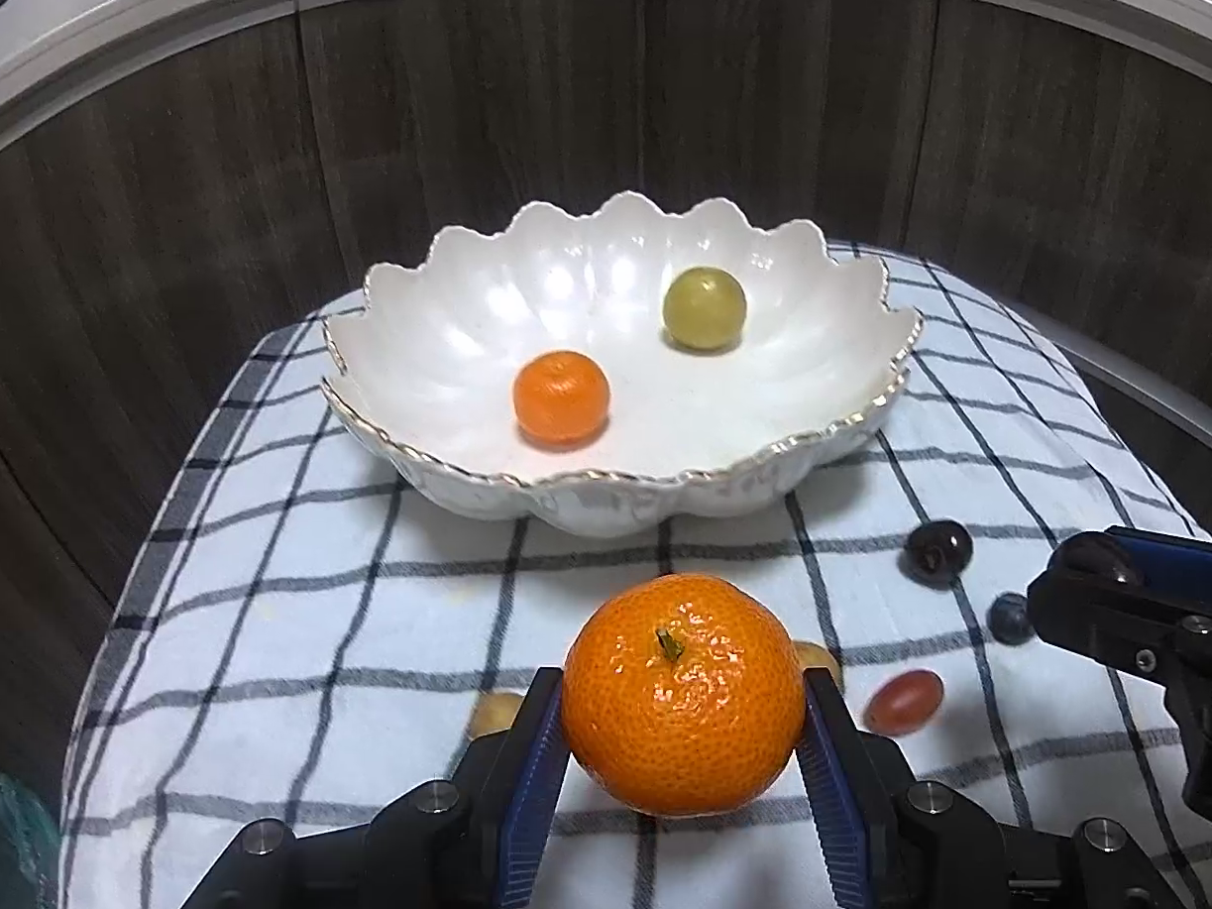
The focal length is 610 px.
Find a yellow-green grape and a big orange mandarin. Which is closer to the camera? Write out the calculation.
Yellow-green grape: at (702, 311), depth ≈ 31.2 cm
Big orange mandarin: at (680, 678), depth ≈ 9.7 cm
Comparison: 9.7 < 31.2
Closer: big orange mandarin
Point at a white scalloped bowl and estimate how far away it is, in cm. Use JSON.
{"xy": [724, 432], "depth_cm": 28.6}
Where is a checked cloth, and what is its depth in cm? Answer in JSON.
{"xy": [311, 629], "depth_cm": 20.7}
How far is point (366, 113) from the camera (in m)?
0.42
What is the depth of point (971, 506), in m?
0.26
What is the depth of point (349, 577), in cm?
22.6
